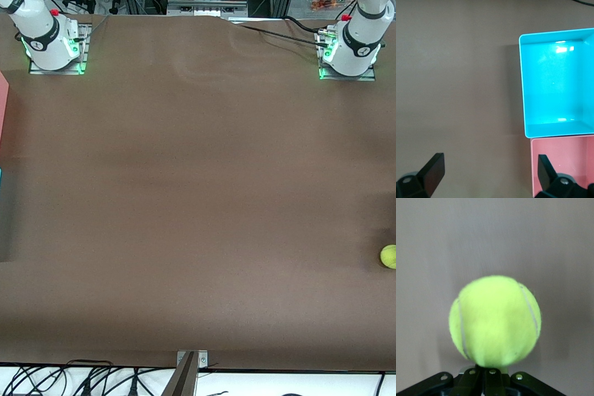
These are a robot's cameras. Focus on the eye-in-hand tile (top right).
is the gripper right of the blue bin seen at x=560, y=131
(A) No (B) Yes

A

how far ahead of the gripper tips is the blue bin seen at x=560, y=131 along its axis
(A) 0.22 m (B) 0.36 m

B

